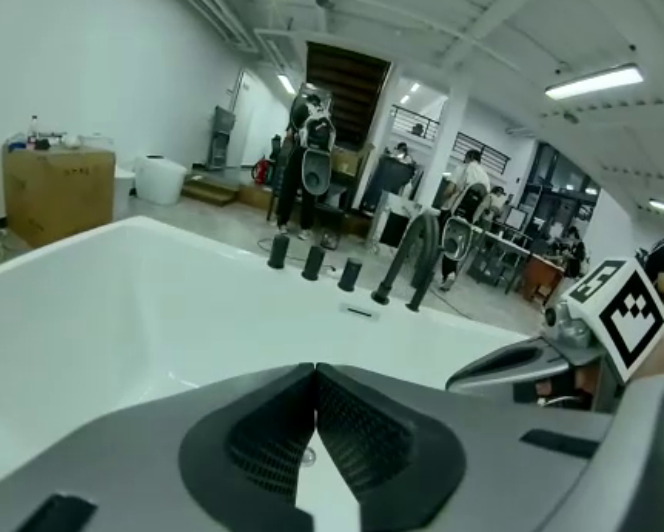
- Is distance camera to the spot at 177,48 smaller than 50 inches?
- nope
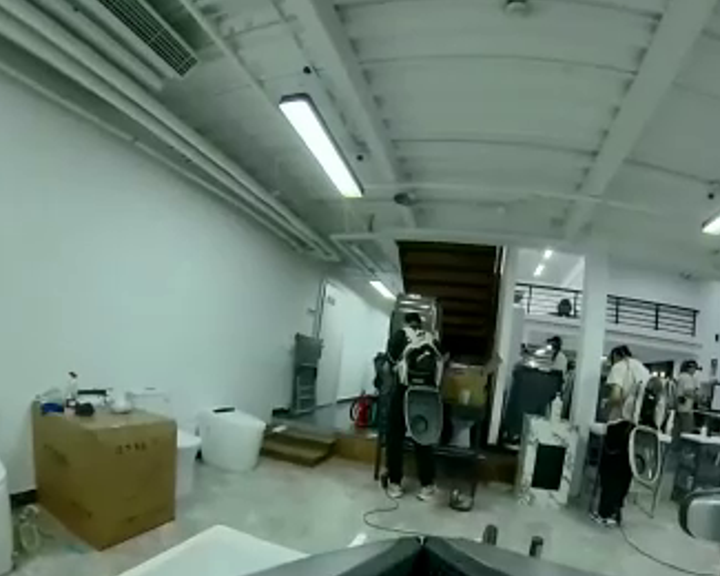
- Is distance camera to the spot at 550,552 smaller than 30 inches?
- nope
